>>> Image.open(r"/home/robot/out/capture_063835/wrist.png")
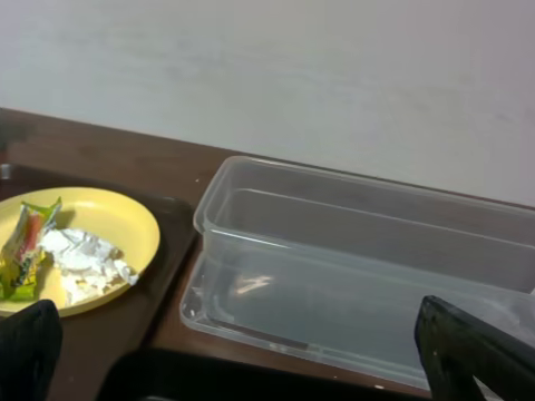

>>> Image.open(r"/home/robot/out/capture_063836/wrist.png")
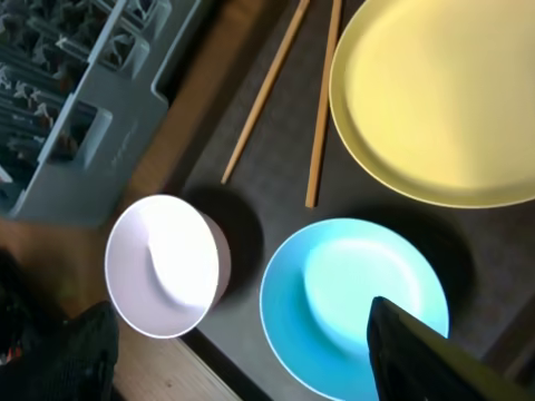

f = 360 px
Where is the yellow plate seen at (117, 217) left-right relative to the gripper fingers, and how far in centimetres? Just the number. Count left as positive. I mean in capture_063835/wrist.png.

13.0

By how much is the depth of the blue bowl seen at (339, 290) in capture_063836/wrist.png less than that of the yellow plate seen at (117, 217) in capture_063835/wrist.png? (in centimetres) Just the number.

12.8

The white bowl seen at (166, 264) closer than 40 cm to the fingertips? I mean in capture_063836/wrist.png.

Yes.

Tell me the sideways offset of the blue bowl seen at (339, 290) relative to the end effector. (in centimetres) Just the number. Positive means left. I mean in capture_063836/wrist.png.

-8.0

